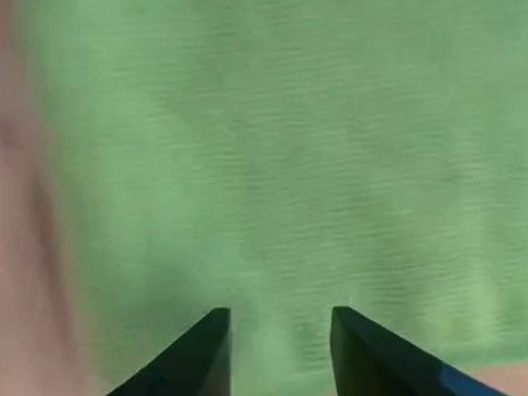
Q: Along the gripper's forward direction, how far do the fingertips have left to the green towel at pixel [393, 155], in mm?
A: Approximately 18 millimetres.
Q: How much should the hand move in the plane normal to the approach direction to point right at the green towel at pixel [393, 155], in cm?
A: Right 2.8 centimetres, up 3.8 centimetres.
